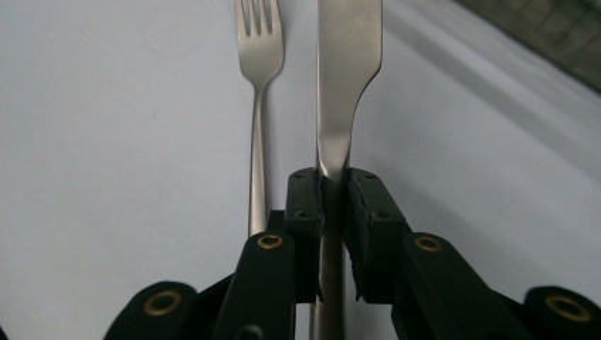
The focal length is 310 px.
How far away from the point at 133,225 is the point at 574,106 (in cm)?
20.5

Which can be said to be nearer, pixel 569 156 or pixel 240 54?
pixel 569 156

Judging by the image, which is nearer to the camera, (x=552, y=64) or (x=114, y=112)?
(x=552, y=64)

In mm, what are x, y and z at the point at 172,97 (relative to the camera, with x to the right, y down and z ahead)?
(-66, -38, 159)

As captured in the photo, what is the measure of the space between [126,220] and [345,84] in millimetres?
125

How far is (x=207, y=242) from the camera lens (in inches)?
5.61

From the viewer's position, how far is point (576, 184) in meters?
0.123

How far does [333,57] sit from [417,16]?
0.081m

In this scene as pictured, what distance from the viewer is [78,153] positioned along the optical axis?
162 millimetres

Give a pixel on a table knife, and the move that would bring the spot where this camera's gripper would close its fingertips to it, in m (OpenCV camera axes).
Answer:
(345, 78), offset (0.005, -0.036, -0.020)

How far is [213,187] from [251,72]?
6.0cm

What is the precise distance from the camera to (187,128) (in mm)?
155

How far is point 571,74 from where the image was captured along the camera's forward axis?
0.131 meters

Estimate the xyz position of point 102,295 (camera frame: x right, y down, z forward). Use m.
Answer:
(-0.094, 0.060, 0.146)

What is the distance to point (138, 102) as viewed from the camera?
0.162 meters

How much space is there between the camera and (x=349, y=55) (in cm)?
9.2

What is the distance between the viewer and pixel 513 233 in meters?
0.124

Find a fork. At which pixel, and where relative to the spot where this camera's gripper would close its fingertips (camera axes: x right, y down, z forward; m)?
(258, 85), offset (-0.029, -0.050, 0.040)

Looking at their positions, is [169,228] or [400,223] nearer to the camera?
[400,223]
